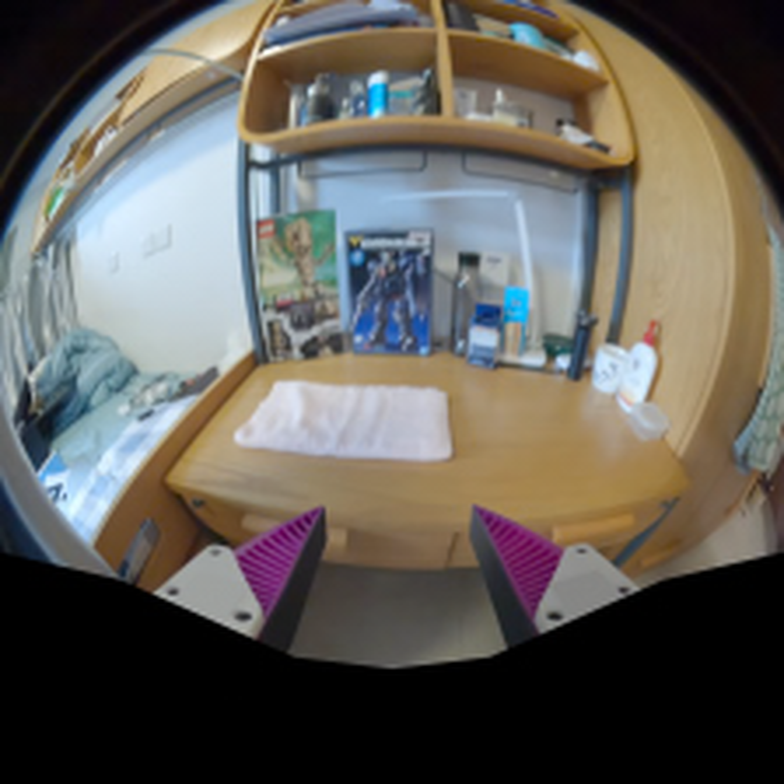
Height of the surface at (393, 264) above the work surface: 22.7 cm.
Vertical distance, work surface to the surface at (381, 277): 19.9 cm.
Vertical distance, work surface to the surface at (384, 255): 24.8 cm.
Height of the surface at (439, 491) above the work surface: 0.0 cm.
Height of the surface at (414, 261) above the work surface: 23.4 cm.
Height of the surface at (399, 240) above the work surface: 28.3 cm.
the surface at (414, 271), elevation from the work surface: 21.3 cm.
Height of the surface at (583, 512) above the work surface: 0.0 cm.
